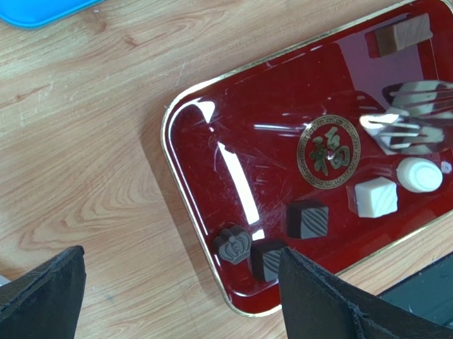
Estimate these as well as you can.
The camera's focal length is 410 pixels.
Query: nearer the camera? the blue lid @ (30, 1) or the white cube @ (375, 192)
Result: blue lid
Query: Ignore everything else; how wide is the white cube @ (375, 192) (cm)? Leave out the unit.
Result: 2.9
